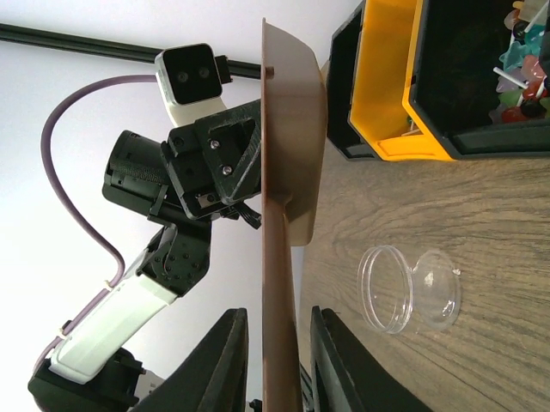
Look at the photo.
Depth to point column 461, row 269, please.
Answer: It's about 30.1 cm away.
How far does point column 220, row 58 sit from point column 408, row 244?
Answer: I'd say 28.3 cm.
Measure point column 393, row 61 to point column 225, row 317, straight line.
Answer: Close to 38.0 cm.
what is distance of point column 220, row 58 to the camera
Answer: 27.4 cm or so.
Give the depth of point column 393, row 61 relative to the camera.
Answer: About 37.7 cm from the camera.
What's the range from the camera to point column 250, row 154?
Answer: Estimated at 22.4 cm.
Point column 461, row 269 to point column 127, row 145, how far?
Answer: Just about 32.8 cm.
